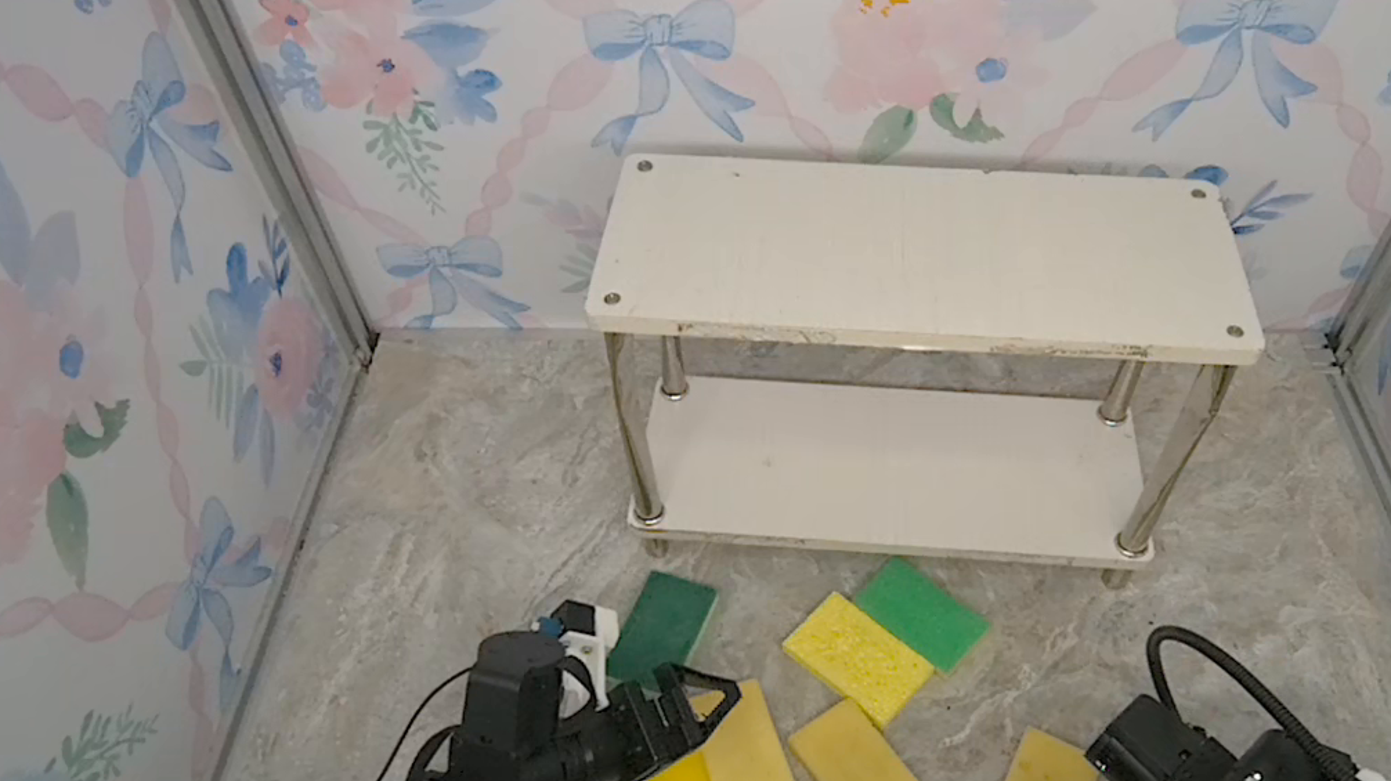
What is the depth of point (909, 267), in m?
0.801
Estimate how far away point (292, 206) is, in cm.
108.1
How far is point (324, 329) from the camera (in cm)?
120.3
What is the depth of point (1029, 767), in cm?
88.7
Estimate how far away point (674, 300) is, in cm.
77.1
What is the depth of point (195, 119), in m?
0.946
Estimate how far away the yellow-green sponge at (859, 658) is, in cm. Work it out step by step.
Edge pixels: (805, 616), (913, 700)
Actual size ≈ 12.7 cm
Size in the image = sqrt((913 - 805)^2 + (700 - 616)^2) = 137 px
Focal length ≈ 1030 px
Depth = focal length * actual size / size in the image = 1030 * 12.7 / 137 = 95.5 cm
